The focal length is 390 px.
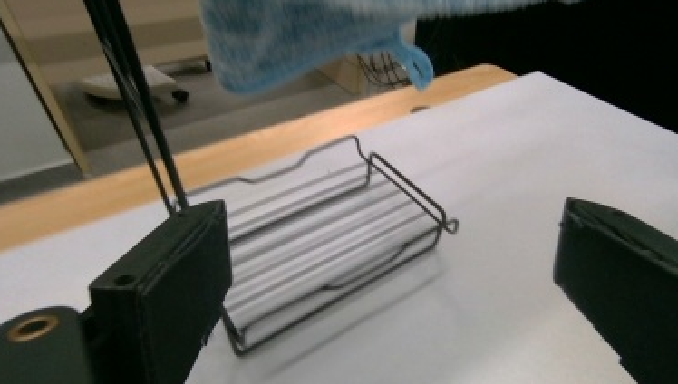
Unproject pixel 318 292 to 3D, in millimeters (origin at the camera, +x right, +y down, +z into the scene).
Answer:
(-17, 84, 328)

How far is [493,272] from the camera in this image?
0.35m

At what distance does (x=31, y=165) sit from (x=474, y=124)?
4.457 ft

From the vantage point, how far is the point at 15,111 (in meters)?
1.16

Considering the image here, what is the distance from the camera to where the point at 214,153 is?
0.50m

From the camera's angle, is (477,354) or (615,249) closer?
(615,249)

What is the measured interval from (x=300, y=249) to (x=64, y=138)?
4.154 feet

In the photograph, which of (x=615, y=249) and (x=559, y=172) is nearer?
(x=615, y=249)

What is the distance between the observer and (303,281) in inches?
13.23

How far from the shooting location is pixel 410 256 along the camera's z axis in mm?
359

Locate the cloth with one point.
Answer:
(329, 24)

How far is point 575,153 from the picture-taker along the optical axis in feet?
1.63

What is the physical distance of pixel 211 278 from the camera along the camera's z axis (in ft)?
0.27

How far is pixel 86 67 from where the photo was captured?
1227 mm

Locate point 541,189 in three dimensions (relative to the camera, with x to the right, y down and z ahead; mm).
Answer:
(230, -3, 438)

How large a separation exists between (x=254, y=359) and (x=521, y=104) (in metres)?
0.52

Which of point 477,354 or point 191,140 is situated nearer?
point 477,354

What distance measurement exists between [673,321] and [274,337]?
10.71 inches
